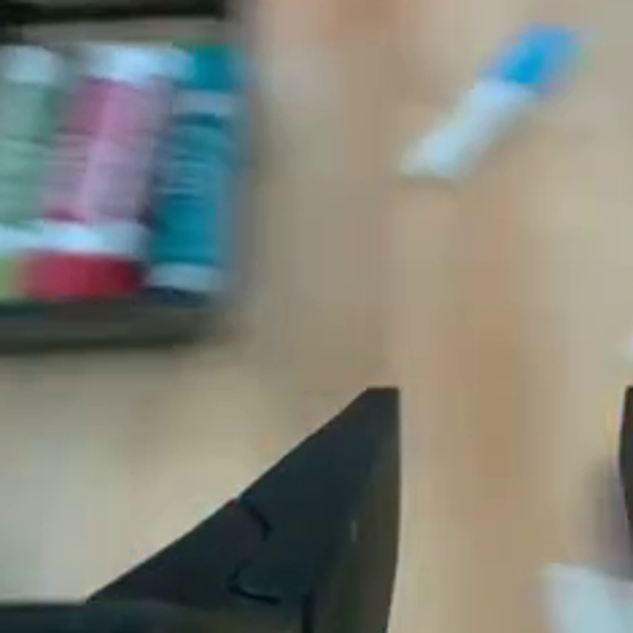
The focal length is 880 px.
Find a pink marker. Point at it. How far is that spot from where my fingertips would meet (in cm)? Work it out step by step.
Where the fingertips would meet: pixel (517, 433), depth: about 11.0 cm
Pink marker: pixel (87, 259), depth: about 28.0 cm
Forward = object depth - fingertip depth = 28.0 - 11.0 = 17.0 cm
Right of the fingertips: about -12.2 cm
Down from the fingertips: about -2.6 cm
Straight-line distance = sqrt(forward^2 + right^2 + down^2) = sqrt(17.0^2 + (-12.2)^2 + (-2.6)^2) = 21.1 cm
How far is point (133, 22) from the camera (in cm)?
33.0
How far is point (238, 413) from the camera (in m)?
0.271
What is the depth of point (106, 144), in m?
0.301
